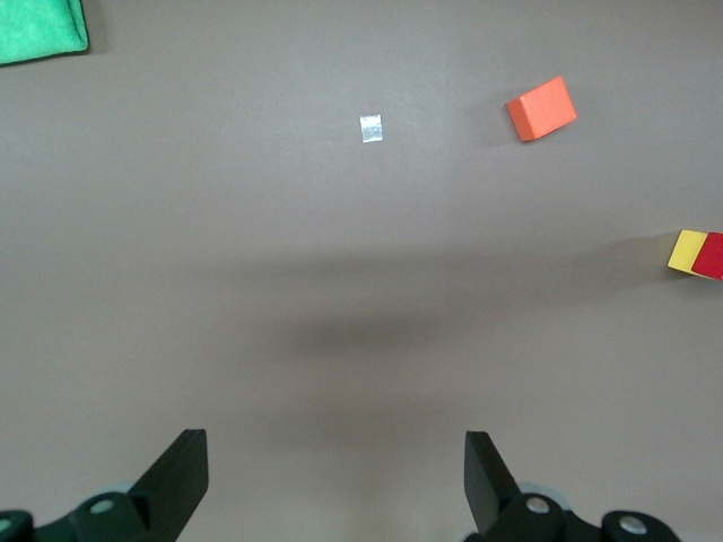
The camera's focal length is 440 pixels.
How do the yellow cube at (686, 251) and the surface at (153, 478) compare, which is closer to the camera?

The surface at (153, 478).

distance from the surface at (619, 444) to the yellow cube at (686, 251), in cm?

28.8 cm.

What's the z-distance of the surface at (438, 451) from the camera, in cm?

61.9 cm.

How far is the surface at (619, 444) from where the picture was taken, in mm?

622 mm.

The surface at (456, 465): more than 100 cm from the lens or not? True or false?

False.

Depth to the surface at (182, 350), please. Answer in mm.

584 mm.

